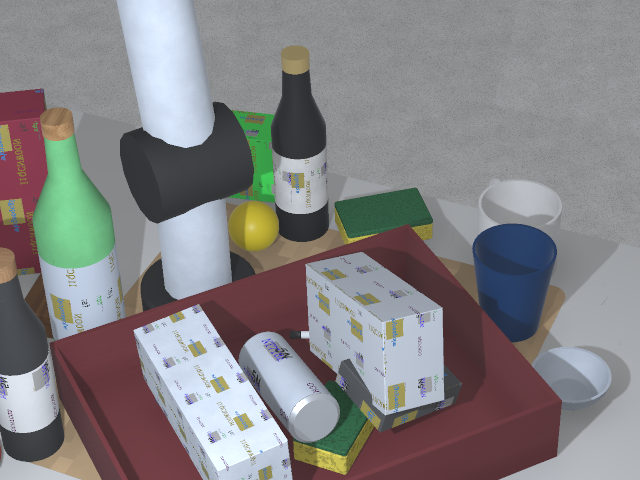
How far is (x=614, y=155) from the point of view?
327.3cm

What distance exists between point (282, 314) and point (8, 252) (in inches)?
13.96

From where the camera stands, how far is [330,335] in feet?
5.201

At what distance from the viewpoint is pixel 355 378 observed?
1536 mm

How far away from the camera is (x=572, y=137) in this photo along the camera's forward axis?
3326mm

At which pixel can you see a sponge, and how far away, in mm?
(383, 215), 1794 mm

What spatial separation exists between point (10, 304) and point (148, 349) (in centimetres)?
14.4

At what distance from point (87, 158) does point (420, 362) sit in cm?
62.0

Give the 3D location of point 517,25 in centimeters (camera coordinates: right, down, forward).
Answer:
(45.2, -49.1, 367.4)

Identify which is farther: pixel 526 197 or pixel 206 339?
pixel 526 197

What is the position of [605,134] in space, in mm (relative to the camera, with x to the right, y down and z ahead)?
(592, -219, 3331)

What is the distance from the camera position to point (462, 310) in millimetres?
1631

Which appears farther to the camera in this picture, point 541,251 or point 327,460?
point 541,251

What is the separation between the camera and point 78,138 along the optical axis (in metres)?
1.977

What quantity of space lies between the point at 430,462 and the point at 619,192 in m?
1.812

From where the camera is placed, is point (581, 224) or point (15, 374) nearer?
point (15, 374)

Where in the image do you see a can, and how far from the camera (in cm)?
(289,387), 151.1 cm

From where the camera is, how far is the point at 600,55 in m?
3.566

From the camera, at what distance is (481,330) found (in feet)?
5.258
